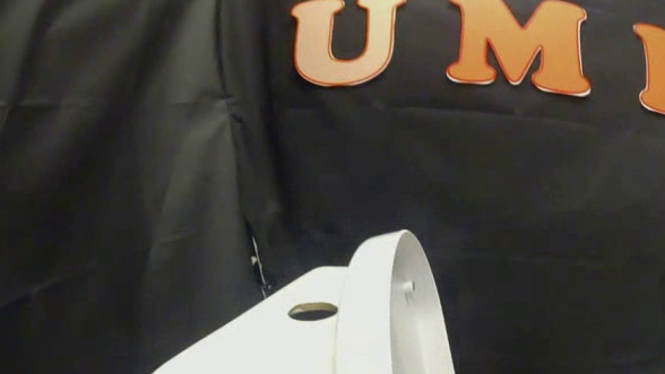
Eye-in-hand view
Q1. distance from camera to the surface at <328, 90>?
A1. About 40.4 inches

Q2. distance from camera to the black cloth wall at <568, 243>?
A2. About 30.7 inches

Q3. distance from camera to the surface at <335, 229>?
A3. About 40.9 inches

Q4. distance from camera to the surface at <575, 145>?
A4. About 30.2 inches

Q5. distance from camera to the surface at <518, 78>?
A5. About 31.8 inches

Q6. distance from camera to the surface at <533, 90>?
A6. About 31.4 inches

